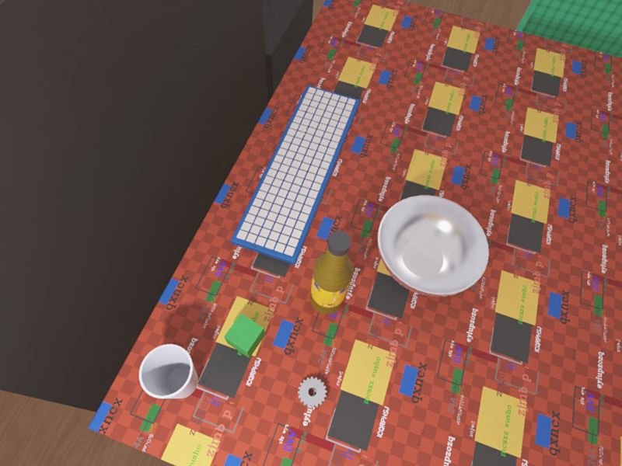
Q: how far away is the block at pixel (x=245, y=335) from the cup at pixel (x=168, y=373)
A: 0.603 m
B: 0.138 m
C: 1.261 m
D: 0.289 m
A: B
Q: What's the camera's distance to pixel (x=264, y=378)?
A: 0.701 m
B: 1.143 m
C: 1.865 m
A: A
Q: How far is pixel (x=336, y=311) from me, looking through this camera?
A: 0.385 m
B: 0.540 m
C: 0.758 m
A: C
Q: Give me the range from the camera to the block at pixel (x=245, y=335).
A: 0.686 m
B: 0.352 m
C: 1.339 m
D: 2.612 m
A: A
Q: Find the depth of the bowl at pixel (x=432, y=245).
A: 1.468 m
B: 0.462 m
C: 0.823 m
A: C
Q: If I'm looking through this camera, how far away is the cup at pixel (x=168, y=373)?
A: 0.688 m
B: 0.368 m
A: A
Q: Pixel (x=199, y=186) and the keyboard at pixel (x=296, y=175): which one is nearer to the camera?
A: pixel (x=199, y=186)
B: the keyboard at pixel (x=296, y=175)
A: B
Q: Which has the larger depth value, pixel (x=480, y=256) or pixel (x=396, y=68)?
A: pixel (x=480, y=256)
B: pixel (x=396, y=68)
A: B
